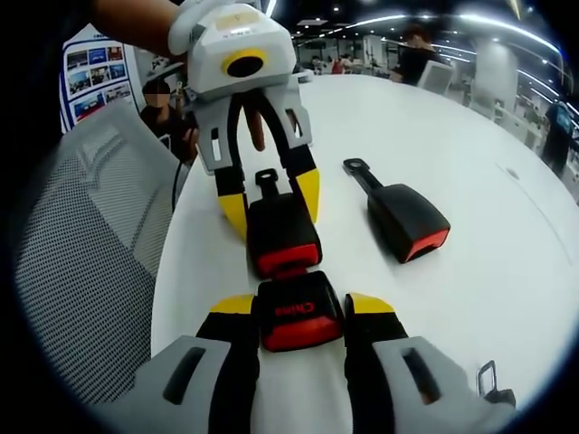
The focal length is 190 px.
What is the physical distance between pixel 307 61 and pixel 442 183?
588.9 cm

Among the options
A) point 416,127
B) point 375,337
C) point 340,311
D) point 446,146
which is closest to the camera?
point 375,337

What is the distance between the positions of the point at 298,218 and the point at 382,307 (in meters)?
0.09

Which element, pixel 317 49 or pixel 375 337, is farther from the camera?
pixel 317 49

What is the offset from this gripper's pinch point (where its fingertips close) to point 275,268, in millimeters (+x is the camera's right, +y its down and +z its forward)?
(-18, -23, 6)

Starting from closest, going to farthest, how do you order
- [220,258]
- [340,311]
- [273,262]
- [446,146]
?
[340,311], [273,262], [220,258], [446,146]

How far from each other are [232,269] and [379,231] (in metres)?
0.14

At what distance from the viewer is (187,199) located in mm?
237

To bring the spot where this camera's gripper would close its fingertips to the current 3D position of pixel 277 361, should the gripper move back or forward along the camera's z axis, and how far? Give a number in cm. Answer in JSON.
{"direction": "back", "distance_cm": 2.8}

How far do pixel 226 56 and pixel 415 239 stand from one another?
7.19 inches

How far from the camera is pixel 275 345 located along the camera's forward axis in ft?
0.30

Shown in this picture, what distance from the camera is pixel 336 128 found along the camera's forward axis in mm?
341

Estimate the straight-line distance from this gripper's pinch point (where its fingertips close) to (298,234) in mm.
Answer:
48

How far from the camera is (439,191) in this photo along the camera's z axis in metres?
0.19

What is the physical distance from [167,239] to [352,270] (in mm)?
200

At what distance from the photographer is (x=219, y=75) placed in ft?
0.33

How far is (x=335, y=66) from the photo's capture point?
381.9 centimetres

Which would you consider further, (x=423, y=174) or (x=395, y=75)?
(x=395, y=75)

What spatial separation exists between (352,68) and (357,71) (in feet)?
0.57

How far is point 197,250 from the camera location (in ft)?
0.56

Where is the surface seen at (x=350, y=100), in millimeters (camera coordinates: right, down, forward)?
(176, -360, 519)

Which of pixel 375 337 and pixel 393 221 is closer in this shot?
pixel 375 337

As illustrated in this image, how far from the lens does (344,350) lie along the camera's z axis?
0.320ft

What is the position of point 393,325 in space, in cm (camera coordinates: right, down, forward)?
(4.5, 5.2, 6.8)

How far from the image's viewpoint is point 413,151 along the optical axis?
259mm

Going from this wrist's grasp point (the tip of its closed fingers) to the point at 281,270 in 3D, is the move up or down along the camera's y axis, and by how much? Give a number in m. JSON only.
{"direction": "up", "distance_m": 0.021}

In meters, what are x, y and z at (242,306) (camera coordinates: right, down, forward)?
(-0.029, 0.050, 0.091)
